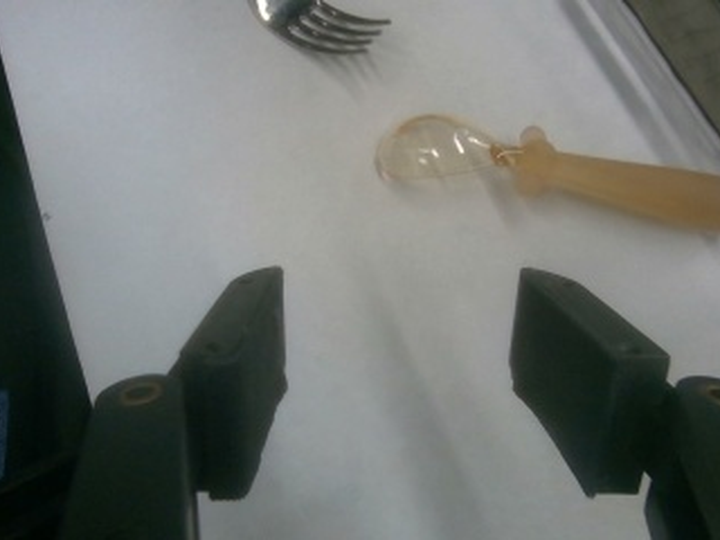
Input: What distance is the spoon at 565,174 from the camera at?
Output: Close to 0.166 m.
Input: Between the spoon at 565,174 and the surface at 646,214, what's the distance?
Output: ~0.037 m
Input: Next, the distance between the surface at 55,217 and the surface at 43,190.
Output: That's roughly 0.012 m.
Input: how far is it the surface at 248,410 to the surface at 248,268
Output: 0.102 m or so.
Input: Which is nearest the camera out of the surface at 300,185 and the surface at 248,410?
Output: Going with the surface at 248,410.
